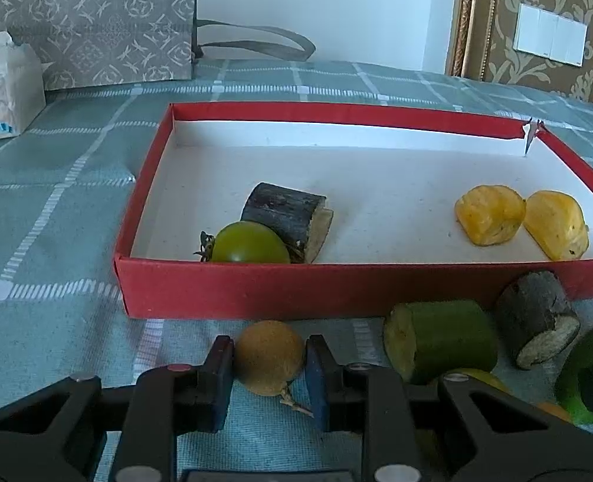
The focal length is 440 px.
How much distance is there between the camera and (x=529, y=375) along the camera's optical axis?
0.175 m

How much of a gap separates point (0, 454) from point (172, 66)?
464 mm

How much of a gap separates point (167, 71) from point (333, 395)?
439 mm

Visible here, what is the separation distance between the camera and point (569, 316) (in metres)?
0.164

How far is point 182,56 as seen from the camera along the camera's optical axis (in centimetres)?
45.1

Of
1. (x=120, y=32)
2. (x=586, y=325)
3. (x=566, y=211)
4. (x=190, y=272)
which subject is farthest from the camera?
(x=120, y=32)

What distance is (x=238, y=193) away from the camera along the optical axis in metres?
0.276

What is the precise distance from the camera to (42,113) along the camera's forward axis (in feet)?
1.289

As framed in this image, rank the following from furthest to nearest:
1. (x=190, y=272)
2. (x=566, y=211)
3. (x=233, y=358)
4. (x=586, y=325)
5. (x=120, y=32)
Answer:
(x=120, y=32), (x=566, y=211), (x=586, y=325), (x=190, y=272), (x=233, y=358)

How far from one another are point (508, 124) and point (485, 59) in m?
0.429

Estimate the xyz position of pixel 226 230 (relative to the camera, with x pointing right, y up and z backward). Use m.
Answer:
(-0.030, 0.004, -0.185)

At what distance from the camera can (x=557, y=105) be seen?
1.905 ft

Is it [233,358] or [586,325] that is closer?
[233,358]

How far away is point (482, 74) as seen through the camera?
711 mm

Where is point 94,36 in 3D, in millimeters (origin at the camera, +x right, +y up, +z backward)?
(-222, 230, -419)

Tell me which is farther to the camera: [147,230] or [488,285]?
[147,230]

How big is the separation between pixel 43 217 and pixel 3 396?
0.134 m

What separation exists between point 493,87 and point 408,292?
0.575 m

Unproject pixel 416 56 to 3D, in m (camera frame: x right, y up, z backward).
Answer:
(0.236, 0.356, -0.784)

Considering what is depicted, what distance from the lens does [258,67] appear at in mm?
546

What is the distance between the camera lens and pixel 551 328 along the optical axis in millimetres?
160

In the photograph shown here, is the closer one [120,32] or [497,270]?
[497,270]

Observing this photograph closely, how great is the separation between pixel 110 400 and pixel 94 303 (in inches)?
4.42
